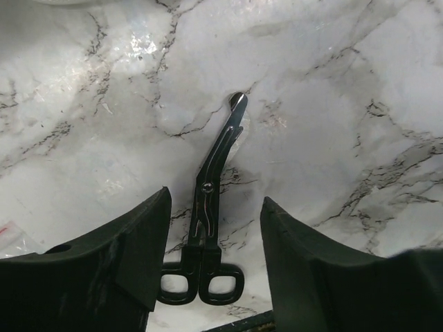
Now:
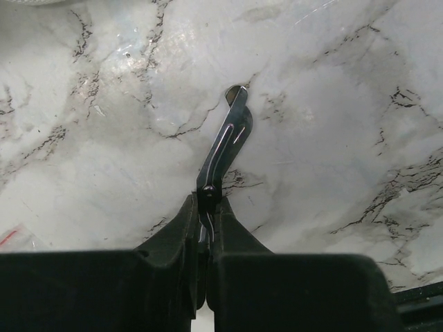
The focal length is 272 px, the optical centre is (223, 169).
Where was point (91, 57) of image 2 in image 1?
[104, 57]
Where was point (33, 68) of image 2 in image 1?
[43, 64]
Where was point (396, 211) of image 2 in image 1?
[368, 206]
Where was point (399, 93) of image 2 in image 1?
[372, 105]
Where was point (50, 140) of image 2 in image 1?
[53, 135]
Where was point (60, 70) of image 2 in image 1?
[71, 67]
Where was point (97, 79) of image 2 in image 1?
[107, 79]
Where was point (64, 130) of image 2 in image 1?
[69, 126]
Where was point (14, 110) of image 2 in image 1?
[17, 104]
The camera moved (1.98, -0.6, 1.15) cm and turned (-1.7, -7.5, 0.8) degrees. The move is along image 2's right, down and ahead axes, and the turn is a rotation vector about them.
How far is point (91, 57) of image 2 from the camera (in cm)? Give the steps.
Same point in image 1: (104, 57)
Lens distortion: small
Without the rotation = (104, 57) rotated by (1.7, 7.5, -0.8) degrees = (142, 54)
Disparity in x = 142 - 91 = 51 px
Pixels from centre = 142 - 223 = -81 px
Depth = (focal length * move right - pixels from centre * move ahead) / disparity = (272 * 1.98 - (-81) * 1.15) / 51 = (538.56 - (-93.15)) / 51 = 631.71 / 51 = 12.4 cm
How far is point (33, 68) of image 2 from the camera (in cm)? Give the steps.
Same point in image 1: (43, 64)
Lens distortion: small
Without the rotation = (43, 64) rotated by (1.7, 7.5, -0.8) degrees = (87, 65)
Disparity in x = 87 - 33 = 54 px
Pixels from centre = 87 - 223 = -136 px
Depth = (focal length * move right - pixels from centre * move ahead) / disparity = (272 * 1.98 - (-136) * 1.15) / 54 = (538.56 - (-156.4)) / 54 = 694.96 / 54 = 12.9 cm
